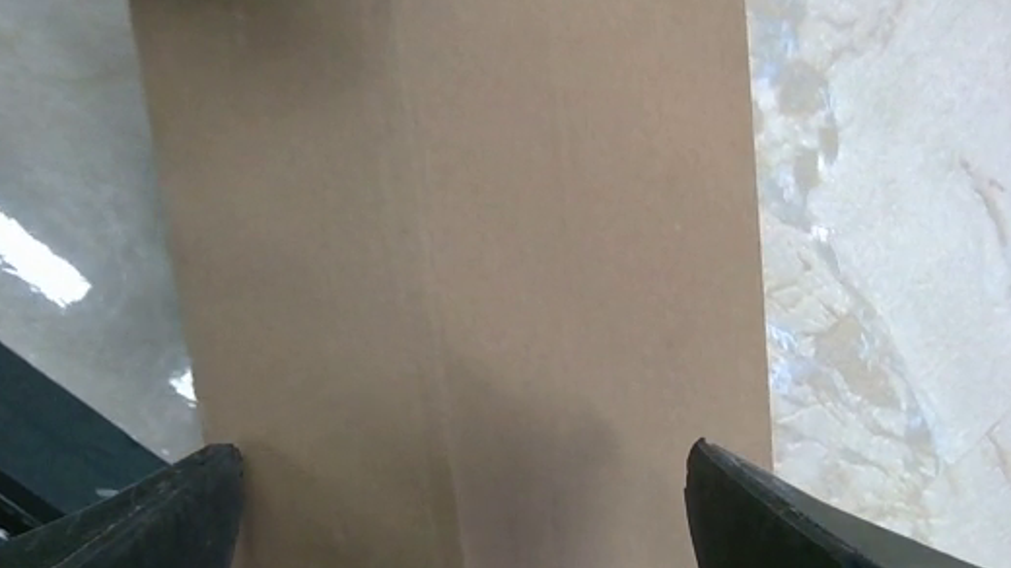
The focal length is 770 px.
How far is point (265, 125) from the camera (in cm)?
14.5
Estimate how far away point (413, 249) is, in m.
0.154
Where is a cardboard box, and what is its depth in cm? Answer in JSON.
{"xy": [459, 187], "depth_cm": 15.6}
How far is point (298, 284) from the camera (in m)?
0.150
